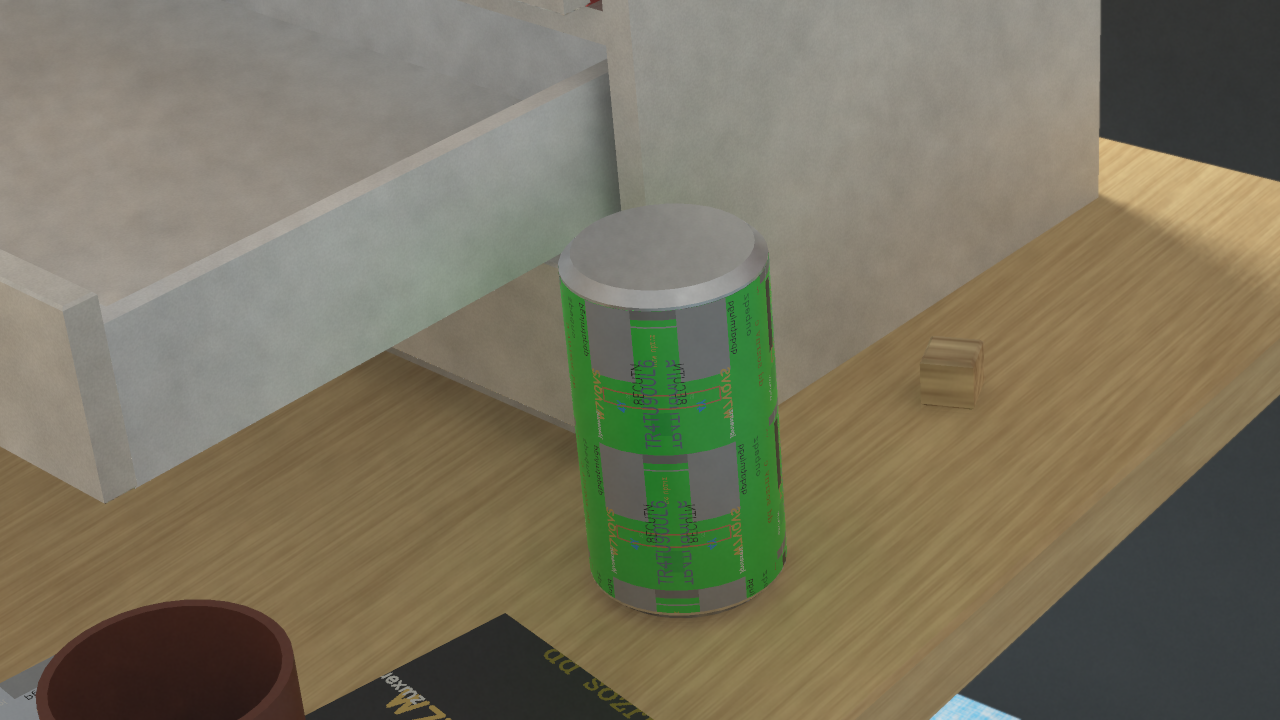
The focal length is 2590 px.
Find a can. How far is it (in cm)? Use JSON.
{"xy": [675, 407], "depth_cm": 80.1}
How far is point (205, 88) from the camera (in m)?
1.010
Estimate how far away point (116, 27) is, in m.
1.072
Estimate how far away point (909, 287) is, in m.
0.997
